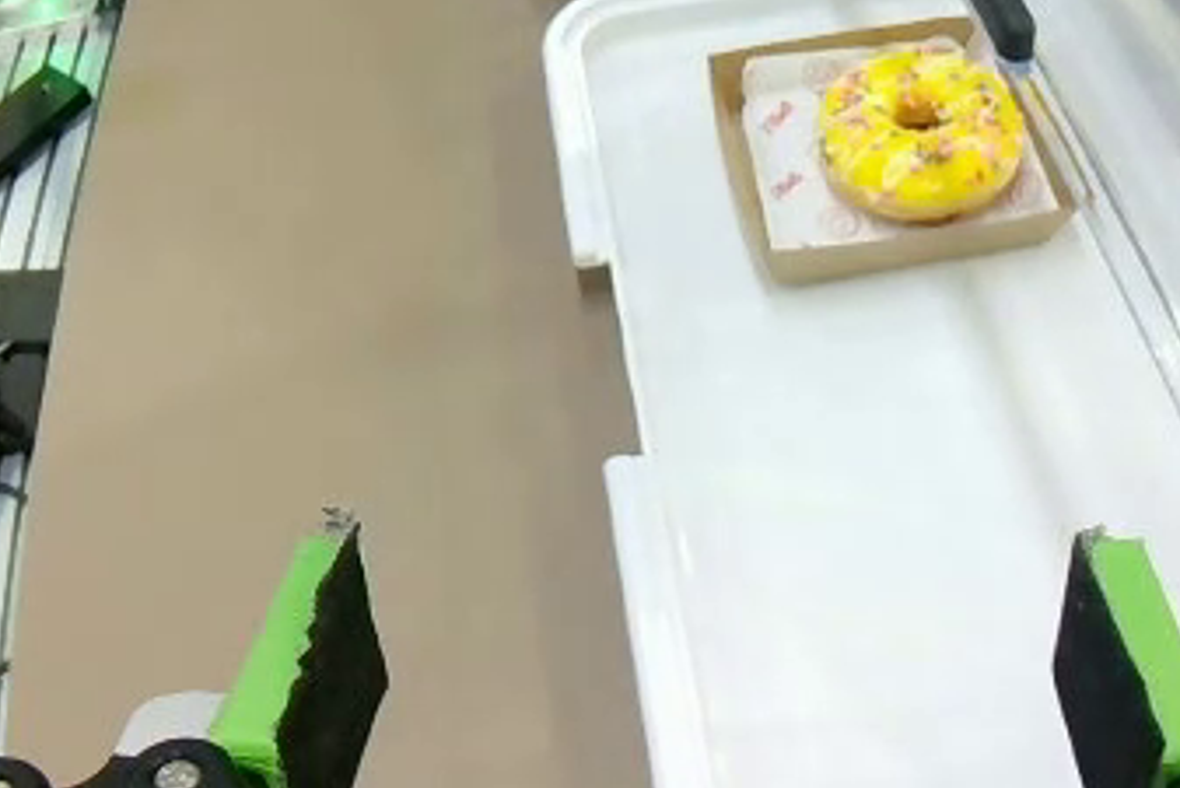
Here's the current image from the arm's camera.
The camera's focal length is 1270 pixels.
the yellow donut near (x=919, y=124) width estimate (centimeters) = 9.1
